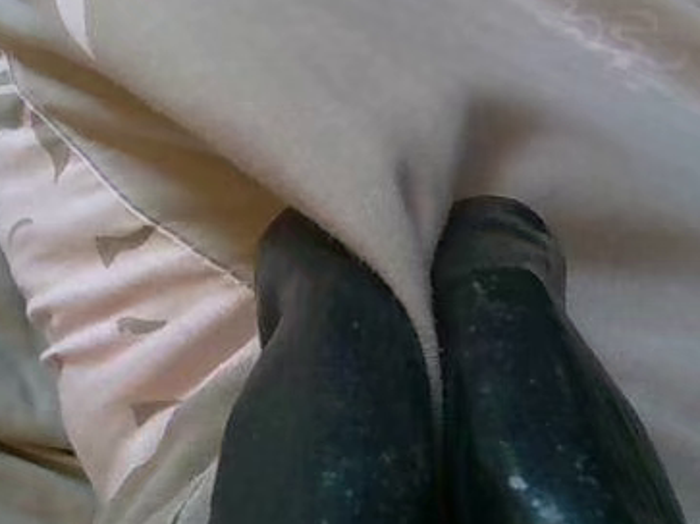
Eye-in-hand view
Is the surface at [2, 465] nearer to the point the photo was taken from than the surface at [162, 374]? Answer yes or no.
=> no
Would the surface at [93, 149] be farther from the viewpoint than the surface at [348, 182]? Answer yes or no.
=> yes
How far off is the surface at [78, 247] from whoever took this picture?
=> 5.6 inches
